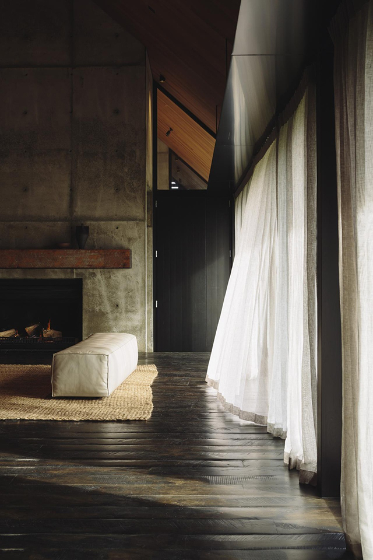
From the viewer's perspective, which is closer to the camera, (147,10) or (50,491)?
(50,491)

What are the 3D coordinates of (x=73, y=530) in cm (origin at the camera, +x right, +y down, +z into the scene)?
(-47, 104, 186)

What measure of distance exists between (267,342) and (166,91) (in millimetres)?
5397

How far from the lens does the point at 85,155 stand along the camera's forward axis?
22.0 ft

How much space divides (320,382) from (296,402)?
414 millimetres

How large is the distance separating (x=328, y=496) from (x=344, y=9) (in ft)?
7.24

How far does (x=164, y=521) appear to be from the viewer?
1929mm

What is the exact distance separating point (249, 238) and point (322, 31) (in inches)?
93.8

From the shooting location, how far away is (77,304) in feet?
22.8

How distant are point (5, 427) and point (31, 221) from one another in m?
4.04

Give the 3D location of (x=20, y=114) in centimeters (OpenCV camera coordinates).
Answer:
(-249, -248, 674)

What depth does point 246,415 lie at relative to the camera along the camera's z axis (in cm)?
346

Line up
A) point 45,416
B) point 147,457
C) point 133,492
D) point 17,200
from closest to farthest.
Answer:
point 133,492 < point 147,457 < point 45,416 < point 17,200

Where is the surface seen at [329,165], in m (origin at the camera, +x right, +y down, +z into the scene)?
(0.74, -0.59, 2.32)

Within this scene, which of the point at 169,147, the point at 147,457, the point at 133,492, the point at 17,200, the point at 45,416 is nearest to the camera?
the point at 133,492

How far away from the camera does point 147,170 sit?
679 centimetres

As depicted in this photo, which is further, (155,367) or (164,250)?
(164,250)

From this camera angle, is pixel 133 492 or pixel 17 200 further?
pixel 17 200

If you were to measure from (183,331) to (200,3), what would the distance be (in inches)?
175

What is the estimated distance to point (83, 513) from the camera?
2.00 m

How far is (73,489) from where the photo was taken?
88.5 inches

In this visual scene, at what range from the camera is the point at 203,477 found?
7.82ft

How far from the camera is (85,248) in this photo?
6.67 meters
